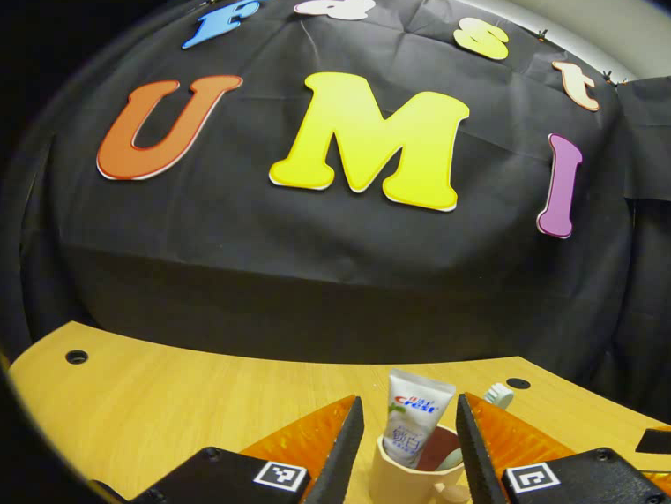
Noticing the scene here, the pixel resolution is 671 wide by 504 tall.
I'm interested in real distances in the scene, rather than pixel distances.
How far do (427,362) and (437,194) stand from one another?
37.3 centimetres

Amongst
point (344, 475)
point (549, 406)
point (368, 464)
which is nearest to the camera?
point (344, 475)

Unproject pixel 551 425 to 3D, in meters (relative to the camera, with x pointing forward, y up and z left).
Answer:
(0.239, -0.282, -0.290)

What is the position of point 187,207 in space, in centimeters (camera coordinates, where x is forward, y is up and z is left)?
(42.0, 8.8, 25.2)

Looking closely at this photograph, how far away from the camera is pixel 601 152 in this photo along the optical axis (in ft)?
1.64

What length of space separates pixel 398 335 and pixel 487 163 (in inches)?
16.89

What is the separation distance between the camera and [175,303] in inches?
16.49

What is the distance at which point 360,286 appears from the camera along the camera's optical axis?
1.556ft

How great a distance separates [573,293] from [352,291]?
1.755 ft

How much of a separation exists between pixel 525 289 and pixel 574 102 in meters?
0.69

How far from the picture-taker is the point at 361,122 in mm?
473

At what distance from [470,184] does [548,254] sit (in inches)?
10.36

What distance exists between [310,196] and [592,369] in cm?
89.5

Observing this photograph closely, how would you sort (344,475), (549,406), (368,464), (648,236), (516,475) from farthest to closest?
(648,236) → (549,406) → (368,464) → (344,475) → (516,475)

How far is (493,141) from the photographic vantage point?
0.49 m

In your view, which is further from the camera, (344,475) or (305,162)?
(305,162)

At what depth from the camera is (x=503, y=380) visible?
1.310 feet

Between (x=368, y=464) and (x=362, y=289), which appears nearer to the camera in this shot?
(x=368, y=464)

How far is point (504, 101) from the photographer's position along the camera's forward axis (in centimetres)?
50.2

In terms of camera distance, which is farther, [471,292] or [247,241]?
[471,292]

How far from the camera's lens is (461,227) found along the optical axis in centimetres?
48.6

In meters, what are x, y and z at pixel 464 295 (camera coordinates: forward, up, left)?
(0.497, -0.093, -0.247)

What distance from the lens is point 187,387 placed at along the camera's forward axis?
315mm
